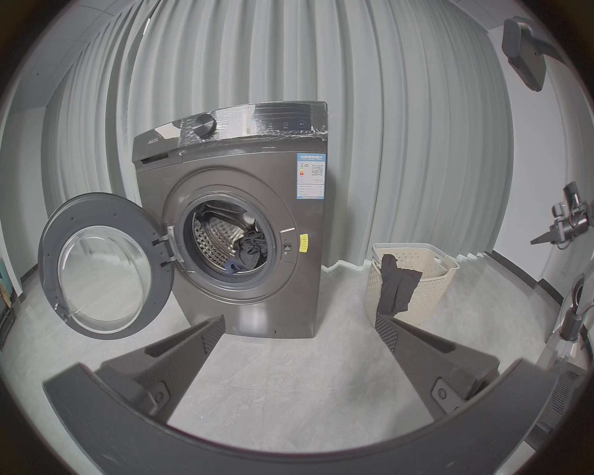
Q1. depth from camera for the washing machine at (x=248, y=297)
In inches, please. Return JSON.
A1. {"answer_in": 21.1}

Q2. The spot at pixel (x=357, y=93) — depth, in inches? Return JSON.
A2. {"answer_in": 28.7}

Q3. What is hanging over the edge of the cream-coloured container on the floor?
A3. A piece of dark cloth.

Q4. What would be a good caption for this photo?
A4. A gripper faces an open front-loading washing machine with a laundry basket beside it.

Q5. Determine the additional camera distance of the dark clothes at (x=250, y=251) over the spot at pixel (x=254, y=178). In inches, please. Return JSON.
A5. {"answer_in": 9.2}

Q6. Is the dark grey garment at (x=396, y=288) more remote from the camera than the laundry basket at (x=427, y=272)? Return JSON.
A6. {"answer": false}

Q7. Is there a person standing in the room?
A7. No, nobody is visible.

